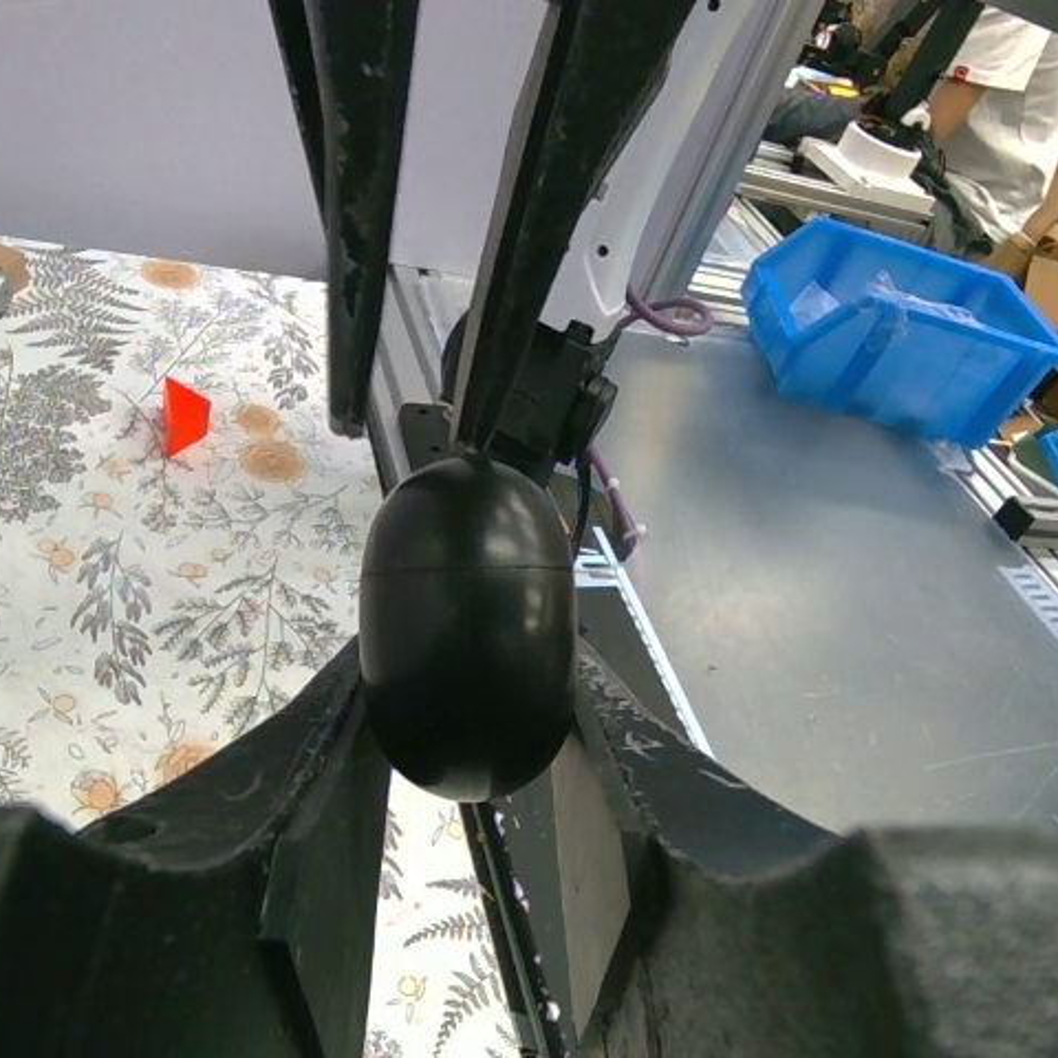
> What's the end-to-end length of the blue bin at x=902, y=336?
263 mm
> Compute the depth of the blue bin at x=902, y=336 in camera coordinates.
765 mm
